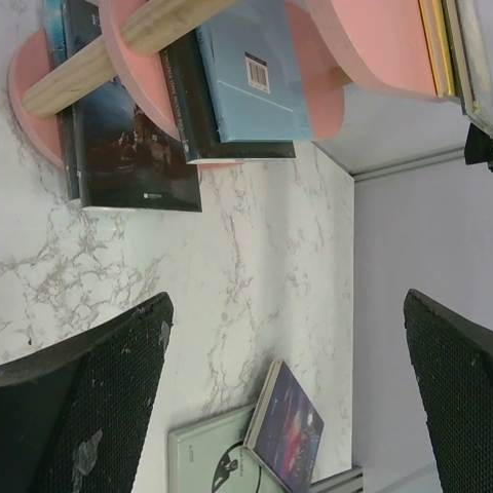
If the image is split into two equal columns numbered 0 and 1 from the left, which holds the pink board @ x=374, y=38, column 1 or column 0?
column 1
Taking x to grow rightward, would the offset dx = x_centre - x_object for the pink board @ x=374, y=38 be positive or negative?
negative
